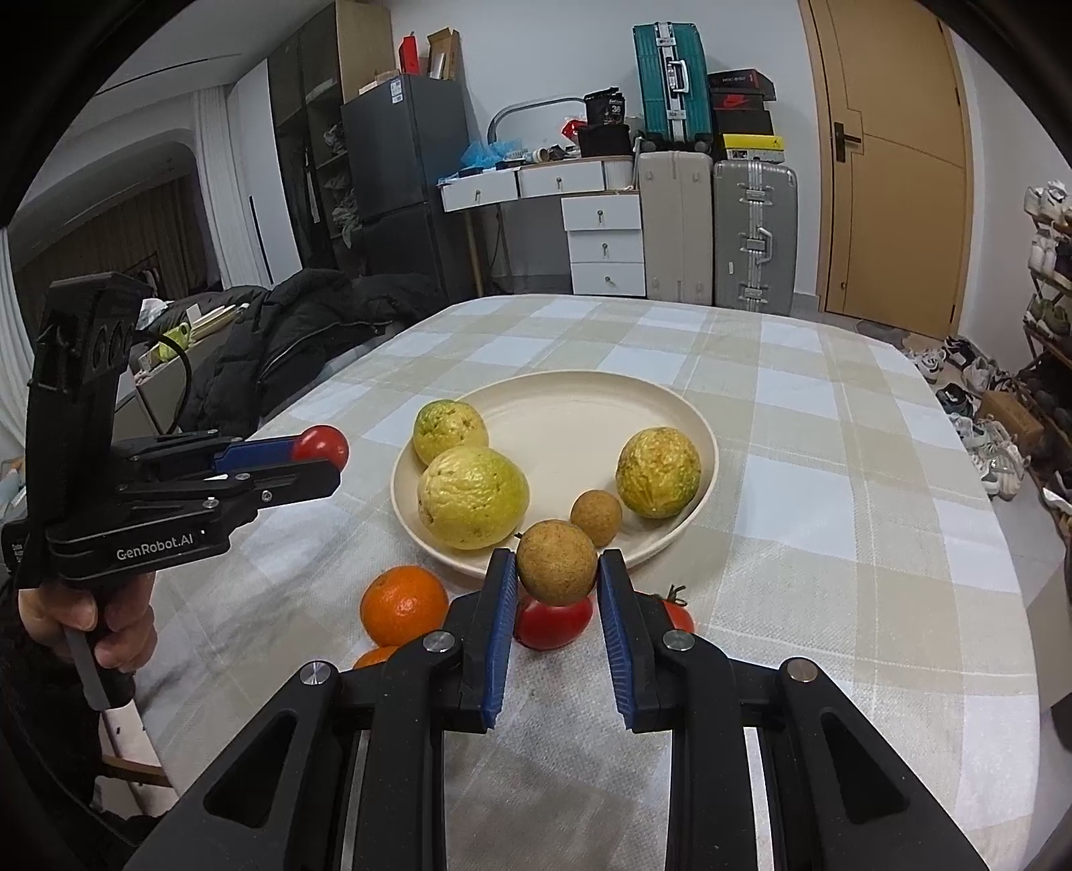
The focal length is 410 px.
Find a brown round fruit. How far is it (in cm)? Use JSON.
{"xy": [597, 509], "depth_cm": 20.9}
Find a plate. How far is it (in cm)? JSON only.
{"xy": [563, 427], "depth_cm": 31.6}
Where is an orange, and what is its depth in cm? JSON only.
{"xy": [403, 603], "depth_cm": 16.0}
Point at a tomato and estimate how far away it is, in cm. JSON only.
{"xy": [321, 443], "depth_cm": 18.1}
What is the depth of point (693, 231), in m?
1.524
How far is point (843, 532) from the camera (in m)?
0.202
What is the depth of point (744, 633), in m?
0.168
